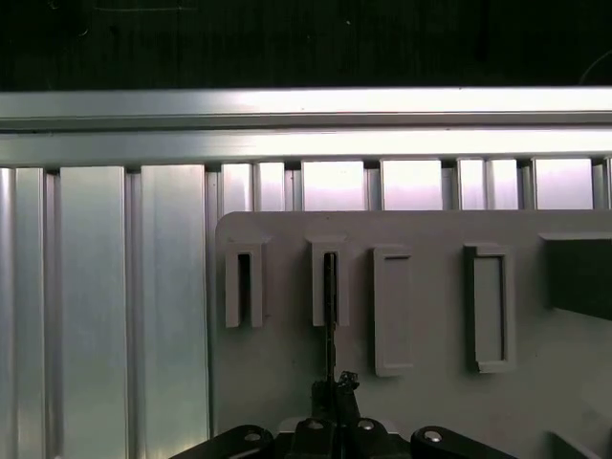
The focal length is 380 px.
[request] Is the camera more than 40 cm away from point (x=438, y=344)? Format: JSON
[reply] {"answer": false}
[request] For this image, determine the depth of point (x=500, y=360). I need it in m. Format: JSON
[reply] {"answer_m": 0.174}
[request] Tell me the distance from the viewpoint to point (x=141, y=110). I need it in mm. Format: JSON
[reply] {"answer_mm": 185}
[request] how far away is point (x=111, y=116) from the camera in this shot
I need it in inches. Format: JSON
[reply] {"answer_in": 7.3}
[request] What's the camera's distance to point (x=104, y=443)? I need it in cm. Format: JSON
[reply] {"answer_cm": 18.3}
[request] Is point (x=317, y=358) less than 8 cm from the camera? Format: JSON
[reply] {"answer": false}
